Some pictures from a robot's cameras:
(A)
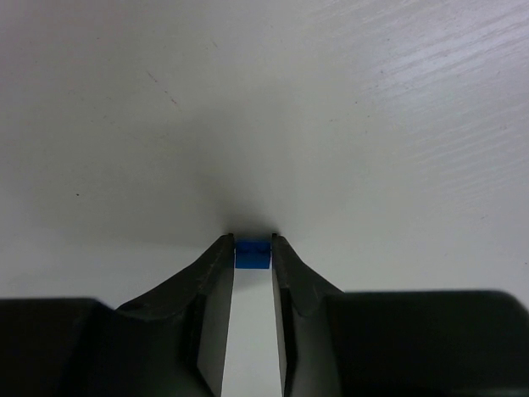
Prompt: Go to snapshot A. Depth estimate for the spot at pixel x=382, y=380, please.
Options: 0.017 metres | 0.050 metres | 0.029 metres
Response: 0.029 metres

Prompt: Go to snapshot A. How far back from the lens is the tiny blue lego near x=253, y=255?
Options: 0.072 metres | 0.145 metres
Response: 0.145 metres

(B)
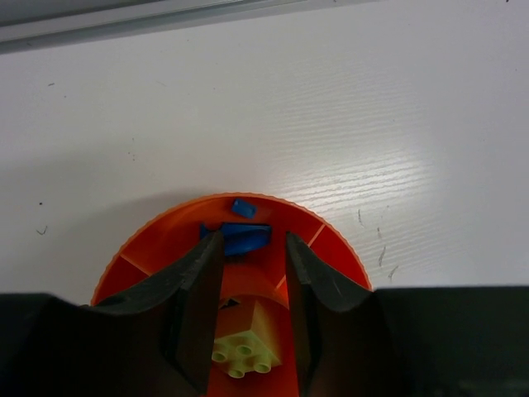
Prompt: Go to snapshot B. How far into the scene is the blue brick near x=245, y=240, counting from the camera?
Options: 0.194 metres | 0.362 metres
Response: 0.194 metres

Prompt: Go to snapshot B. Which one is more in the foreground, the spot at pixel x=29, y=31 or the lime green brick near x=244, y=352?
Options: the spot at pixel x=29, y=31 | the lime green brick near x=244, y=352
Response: the lime green brick near x=244, y=352

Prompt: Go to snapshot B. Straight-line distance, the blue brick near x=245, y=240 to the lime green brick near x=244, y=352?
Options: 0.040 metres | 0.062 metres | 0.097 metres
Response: 0.062 metres

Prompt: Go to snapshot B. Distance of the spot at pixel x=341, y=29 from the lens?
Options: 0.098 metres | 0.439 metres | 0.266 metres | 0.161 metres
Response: 0.266 metres

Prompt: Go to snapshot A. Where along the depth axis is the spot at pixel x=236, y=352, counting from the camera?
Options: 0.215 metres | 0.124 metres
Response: 0.215 metres

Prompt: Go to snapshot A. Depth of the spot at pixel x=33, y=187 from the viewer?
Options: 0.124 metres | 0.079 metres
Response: 0.124 metres

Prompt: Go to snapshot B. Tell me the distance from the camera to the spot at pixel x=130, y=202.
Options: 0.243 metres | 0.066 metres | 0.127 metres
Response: 0.243 metres

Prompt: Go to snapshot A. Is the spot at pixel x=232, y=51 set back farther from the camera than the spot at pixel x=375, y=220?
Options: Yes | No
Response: No

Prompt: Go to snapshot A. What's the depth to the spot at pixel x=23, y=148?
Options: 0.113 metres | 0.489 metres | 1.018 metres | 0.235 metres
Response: 0.113 metres

